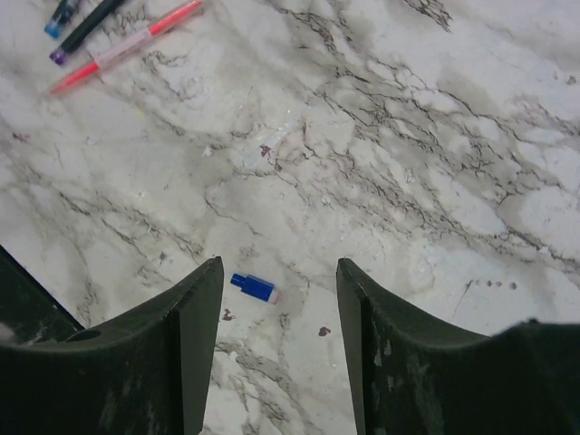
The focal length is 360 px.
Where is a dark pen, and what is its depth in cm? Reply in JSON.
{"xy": [83, 29], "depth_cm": 27.4}
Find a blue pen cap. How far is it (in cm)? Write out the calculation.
Position in the image: (252, 285)
Edges: (232, 278), (277, 295)
Size in pixels = sqrt((277 - 232)^2 + (295 - 278)^2) = 48 px
True size: about 3.8 cm
Depth = focal length * true size / size in pixels = 360 * 3.8 / 48 = 28.5 cm
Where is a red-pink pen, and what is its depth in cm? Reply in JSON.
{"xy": [140, 38], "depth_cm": 26.8}
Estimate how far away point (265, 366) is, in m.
0.289
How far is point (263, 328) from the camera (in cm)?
28.7
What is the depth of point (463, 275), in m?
0.282
